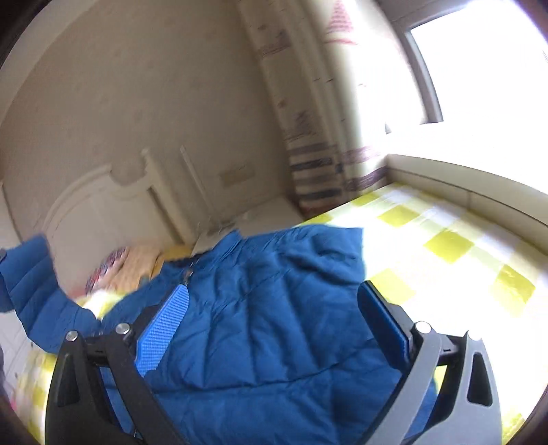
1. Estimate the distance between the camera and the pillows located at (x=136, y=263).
About 88.6 centimetres
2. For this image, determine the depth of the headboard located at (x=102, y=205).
About 93.5 centimetres
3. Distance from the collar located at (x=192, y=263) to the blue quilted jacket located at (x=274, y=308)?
About 23.7 centimetres
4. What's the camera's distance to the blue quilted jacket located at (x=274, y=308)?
About 20.9 centimetres
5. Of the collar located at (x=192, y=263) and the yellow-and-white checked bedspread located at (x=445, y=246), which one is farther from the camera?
The collar
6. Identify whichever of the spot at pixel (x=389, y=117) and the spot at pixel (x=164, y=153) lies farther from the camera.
The spot at pixel (x=164, y=153)
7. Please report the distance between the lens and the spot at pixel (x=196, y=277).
About 33.0 centimetres
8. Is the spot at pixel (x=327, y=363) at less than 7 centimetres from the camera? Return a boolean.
False
